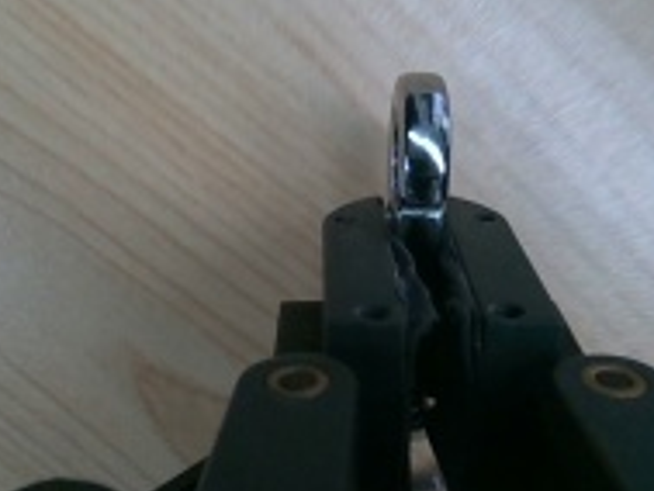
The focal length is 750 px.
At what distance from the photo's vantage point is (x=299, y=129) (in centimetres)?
12.0

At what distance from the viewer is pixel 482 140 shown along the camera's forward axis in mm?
121

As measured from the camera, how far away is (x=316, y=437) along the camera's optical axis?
6.6 centimetres

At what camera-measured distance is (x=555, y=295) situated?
0.403 ft

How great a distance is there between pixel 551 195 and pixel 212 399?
0.06 m

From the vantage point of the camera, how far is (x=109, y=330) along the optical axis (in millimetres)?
122

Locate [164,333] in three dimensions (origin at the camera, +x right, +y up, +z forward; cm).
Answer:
(-2.6, -1.4, 12.2)

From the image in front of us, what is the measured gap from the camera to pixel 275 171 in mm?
120

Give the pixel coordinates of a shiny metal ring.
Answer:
(416, 150)

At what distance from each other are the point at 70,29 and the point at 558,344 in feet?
0.29

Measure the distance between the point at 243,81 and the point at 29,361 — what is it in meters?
0.06

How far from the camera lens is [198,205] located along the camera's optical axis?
120 millimetres

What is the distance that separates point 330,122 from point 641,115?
0.05 metres

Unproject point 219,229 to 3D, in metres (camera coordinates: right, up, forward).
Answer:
(-0.017, 0.003, 0.121)

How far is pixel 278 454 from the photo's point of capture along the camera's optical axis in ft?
0.21
